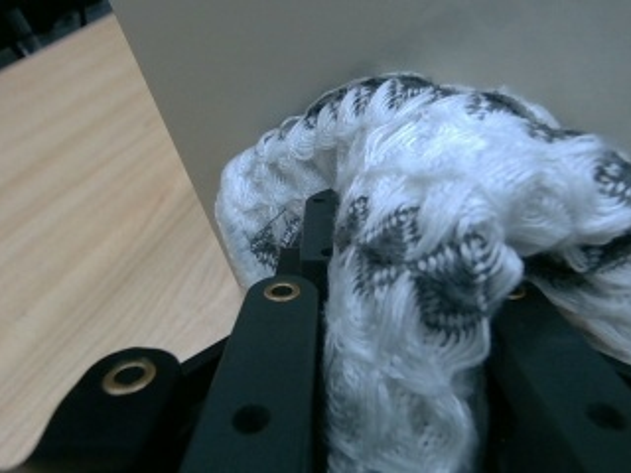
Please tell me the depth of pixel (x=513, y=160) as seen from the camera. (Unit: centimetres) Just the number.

6.6

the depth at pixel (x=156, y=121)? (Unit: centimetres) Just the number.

30.2

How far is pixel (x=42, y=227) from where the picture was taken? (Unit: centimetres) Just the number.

24.1

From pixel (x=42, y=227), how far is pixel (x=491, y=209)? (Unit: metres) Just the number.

0.251

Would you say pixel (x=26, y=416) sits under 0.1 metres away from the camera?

nope

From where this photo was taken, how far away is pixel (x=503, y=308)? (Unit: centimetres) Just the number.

7.2

